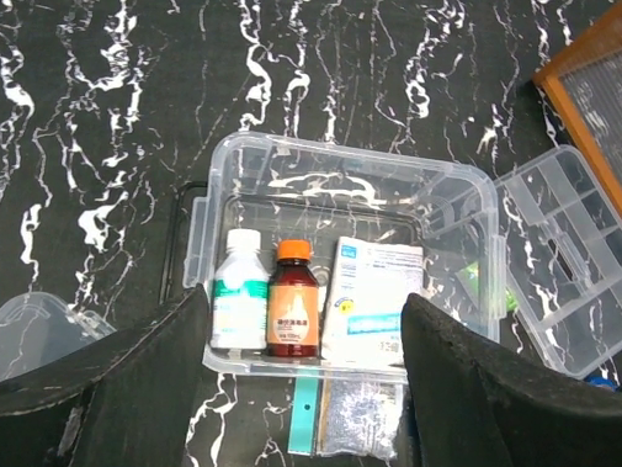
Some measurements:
Is the separation between the white bottle located at (240,276) and the tool tip below 12 cm? (Y/N)
N
The orange-capped brown bottle located at (293,297), left of the hand or right of it?
Left
What's the along-axis gap between the gripper tips and the orange cap located at (293,248)?
Approx. 18.2 cm
What lateral offset do the fingertips have to make up to be aligned with the orange cap located at (293,248)?
1.2 cm left
Would the orange-capped brown bottle located at (293,297) remain out ahead of the end effector after it moves 31 cm forward? (Y/N)
N
